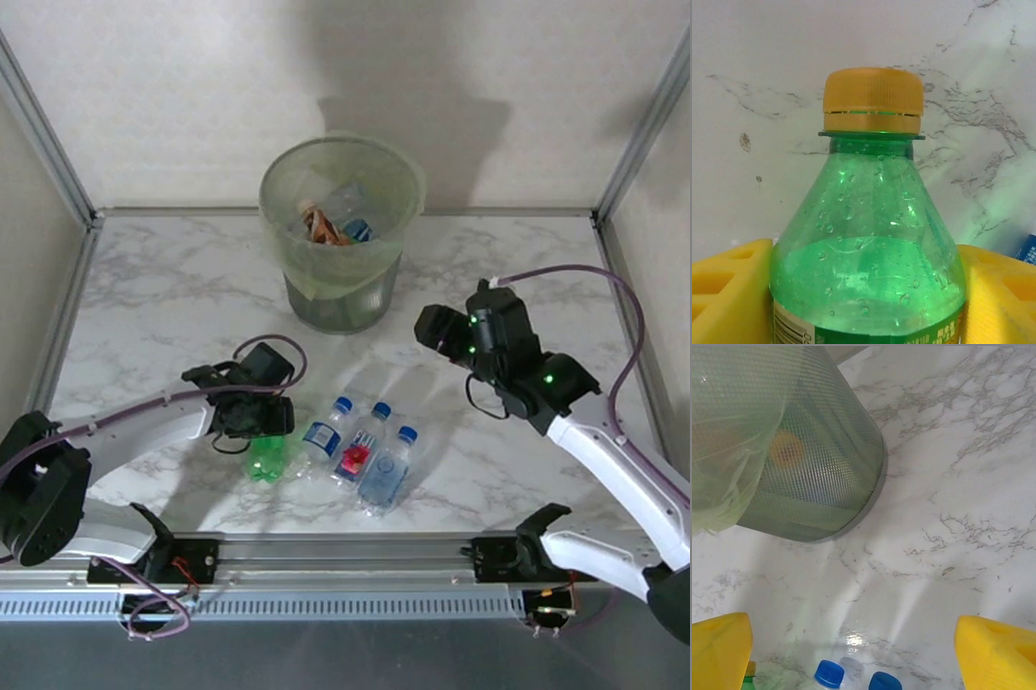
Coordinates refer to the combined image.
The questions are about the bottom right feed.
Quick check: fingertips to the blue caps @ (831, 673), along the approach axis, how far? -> 0.133m
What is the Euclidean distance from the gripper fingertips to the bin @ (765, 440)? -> 0.166m
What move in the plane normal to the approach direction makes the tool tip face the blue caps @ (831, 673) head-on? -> Left by 0.024m; down by 0.201m
